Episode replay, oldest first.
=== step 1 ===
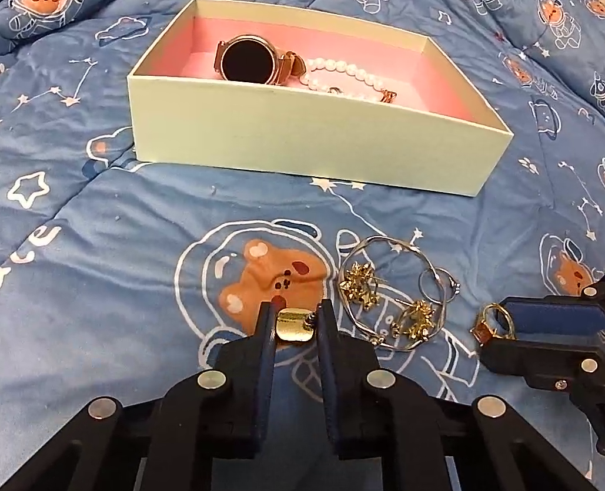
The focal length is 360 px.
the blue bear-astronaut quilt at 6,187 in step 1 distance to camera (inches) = 5.1
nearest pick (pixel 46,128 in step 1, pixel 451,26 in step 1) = pixel 46,128 in step 1
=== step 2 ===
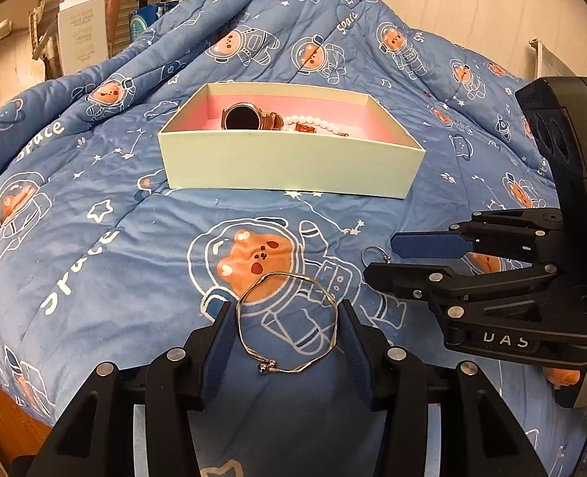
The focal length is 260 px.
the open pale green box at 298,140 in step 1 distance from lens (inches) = 6.5
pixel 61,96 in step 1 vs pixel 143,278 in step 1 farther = pixel 61,96 in step 1
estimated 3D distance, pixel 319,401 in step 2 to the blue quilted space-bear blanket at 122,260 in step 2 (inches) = 5.1
